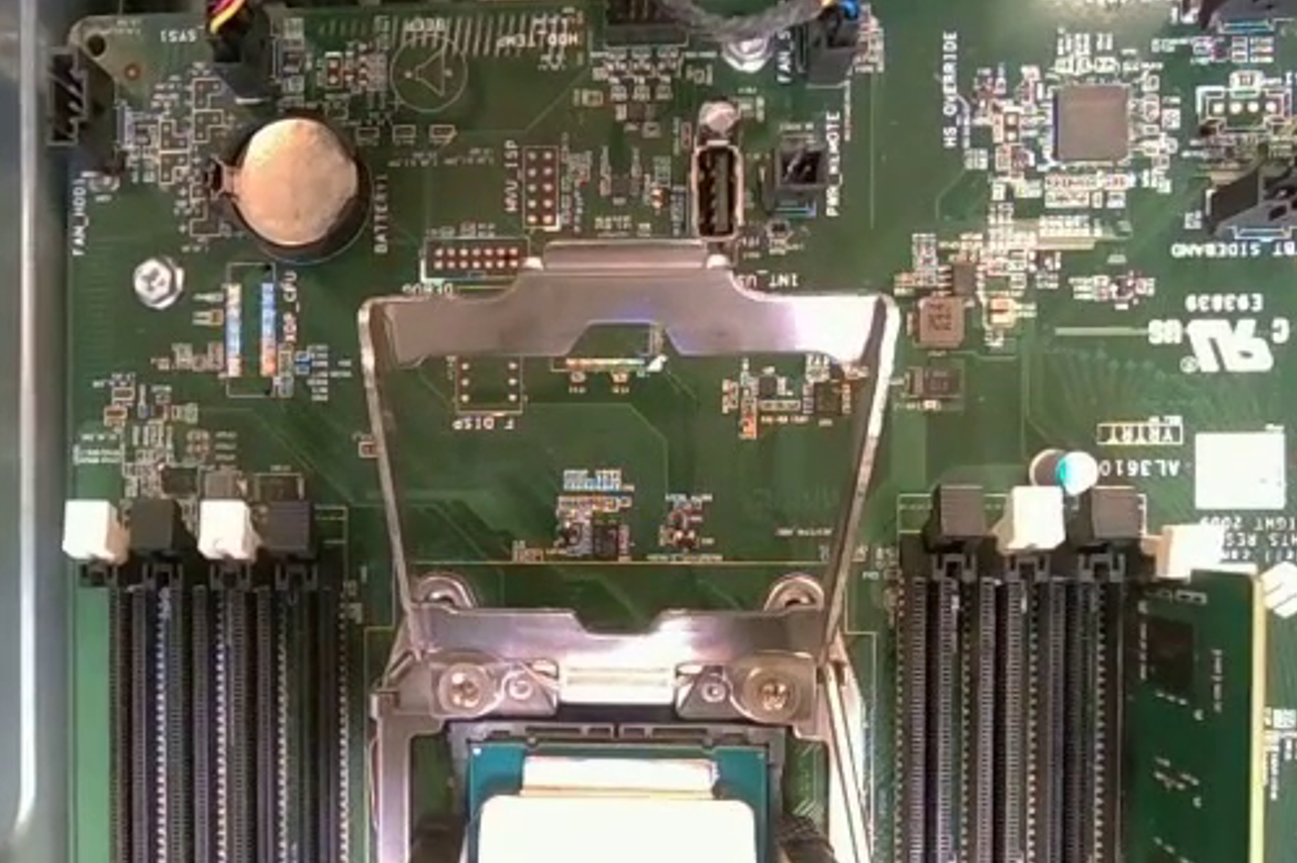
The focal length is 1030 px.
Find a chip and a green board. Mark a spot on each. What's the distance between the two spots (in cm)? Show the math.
Chip: pixel (1092, 115), depth ≈ 15.5 cm
Green board: pixel (1152, 344), depth ≈ 15.5 cm
Offset in the image plane ≈ 3.6 cm
Depth offset = 15.5 - 15.5 = 0.0 cm
Straight-line distance = √(offset in the image plane² + depth offset²) = √(3.6² + 0.0²) = 3.6 cm
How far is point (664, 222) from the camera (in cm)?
16.0
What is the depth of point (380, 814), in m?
0.163
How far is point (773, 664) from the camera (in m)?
0.153
